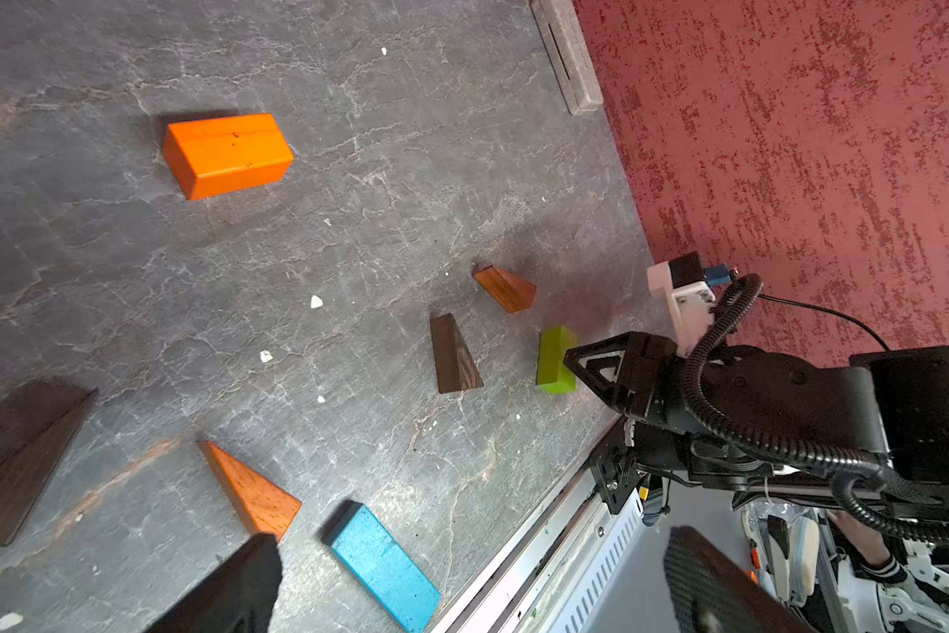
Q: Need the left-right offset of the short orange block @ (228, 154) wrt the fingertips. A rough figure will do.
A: Left: 0.14 metres
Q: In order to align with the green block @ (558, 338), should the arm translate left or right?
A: Right
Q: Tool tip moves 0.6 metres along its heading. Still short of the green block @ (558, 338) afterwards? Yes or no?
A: No
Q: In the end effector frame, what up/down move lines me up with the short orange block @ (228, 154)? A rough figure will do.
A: Up: 0.07 metres
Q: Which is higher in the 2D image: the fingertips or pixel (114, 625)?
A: The fingertips
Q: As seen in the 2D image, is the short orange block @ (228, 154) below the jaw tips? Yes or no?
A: No
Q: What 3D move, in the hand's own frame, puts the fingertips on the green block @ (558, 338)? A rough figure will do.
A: Right: 0.09 metres, down: 0.11 metres, forward: 0.31 metres
